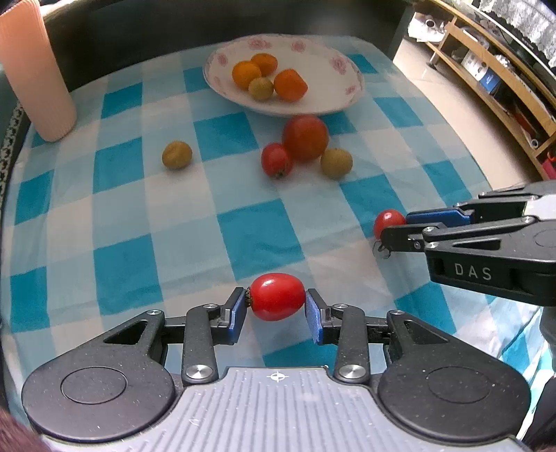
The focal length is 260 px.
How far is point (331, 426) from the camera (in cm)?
4.4
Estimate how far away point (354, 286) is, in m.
0.195
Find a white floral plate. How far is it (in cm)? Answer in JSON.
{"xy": [333, 77], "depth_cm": 28.0}
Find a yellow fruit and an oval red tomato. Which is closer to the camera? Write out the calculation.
Yellow fruit: at (336, 162), depth: about 21.6 cm
Oval red tomato: at (277, 295), depth: about 13.7 cm
Depths: 13.7 < 21.6
Closer: oval red tomato
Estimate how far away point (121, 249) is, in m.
0.183
